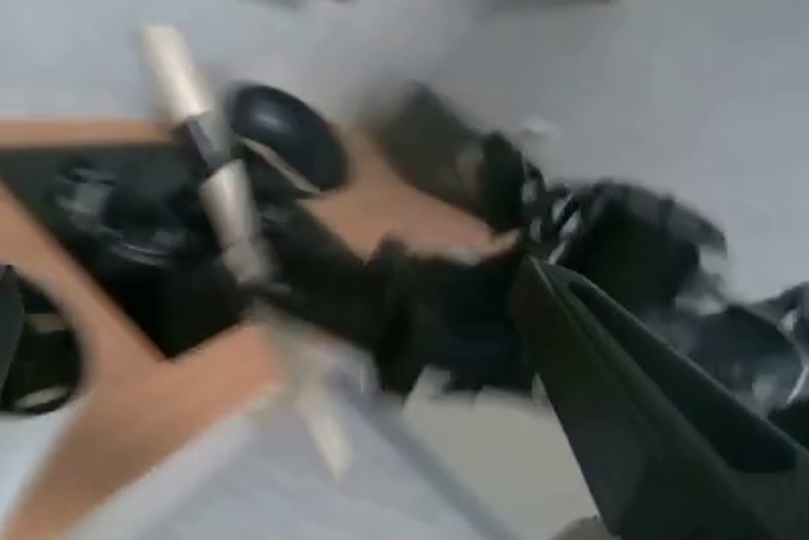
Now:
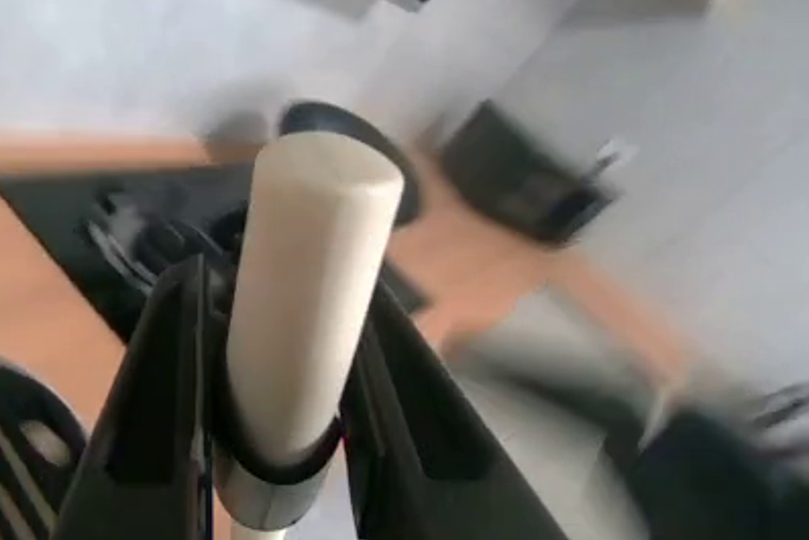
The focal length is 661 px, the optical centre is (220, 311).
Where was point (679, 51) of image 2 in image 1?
[586, 36]
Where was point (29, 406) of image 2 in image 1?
[42, 300]
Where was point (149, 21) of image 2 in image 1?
[108, 15]
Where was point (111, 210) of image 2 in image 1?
[77, 182]
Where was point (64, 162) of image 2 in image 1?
[37, 140]
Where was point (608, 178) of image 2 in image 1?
[531, 154]
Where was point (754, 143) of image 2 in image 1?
[651, 117]
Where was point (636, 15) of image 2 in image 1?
[549, 2]
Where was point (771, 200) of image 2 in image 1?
[666, 168]
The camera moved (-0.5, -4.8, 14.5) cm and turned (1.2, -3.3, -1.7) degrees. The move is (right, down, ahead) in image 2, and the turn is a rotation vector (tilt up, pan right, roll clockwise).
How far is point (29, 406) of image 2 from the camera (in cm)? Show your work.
Same point in image 1: (42, 300)
Lens distortion: small
Corrected for the turn = (42, 300) rotated by (-1.2, 3.3, 1.7) degrees = (82, 309)
Parallax in y = 309 - 406 = -97 px
Pixels from centre = 309 - 311 = -2 px
Depth = (focal length * move down - pixels from centre * move ahead) / parallax = (661 * (-4.8) - (-2) * 14.5) / (-97) = (-3172.8 - (-29)) / (-97) = -3143.8 / (-97) = 32.4 cm
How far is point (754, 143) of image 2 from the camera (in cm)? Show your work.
Same point in image 1: (651, 117)
Lens distortion: too large to triangulate
Depth by eye ≈ 159.4 cm
